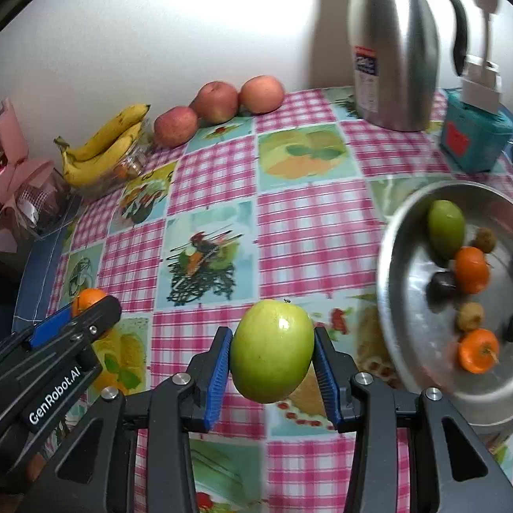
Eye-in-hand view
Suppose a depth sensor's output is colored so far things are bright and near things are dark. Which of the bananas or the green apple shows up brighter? the bananas
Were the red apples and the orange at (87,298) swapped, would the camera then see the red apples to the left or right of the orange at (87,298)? left
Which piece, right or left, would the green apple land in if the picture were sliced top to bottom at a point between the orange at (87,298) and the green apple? right
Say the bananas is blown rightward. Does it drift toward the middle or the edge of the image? the middle
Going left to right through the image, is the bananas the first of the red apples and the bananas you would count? yes
